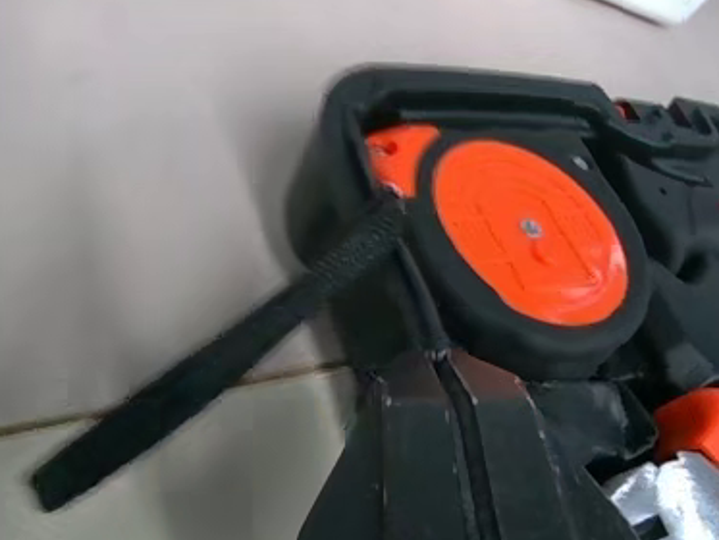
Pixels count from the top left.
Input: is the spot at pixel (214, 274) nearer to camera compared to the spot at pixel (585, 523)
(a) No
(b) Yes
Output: (a) No
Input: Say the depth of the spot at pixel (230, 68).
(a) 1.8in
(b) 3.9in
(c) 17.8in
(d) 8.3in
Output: (d) 8.3in
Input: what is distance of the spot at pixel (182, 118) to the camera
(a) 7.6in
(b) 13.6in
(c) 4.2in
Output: (a) 7.6in
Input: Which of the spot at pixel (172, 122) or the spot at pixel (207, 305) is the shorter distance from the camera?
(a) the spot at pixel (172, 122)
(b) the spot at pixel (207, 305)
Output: (b) the spot at pixel (207, 305)
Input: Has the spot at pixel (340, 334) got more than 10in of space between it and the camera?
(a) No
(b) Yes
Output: (a) No
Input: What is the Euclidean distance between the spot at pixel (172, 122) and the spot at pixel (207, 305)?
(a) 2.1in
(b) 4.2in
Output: (a) 2.1in
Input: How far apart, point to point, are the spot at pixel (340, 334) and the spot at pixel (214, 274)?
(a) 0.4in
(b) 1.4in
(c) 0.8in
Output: (b) 1.4in
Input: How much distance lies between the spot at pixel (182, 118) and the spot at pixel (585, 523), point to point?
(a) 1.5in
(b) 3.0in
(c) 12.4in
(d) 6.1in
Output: (d) 6.1in
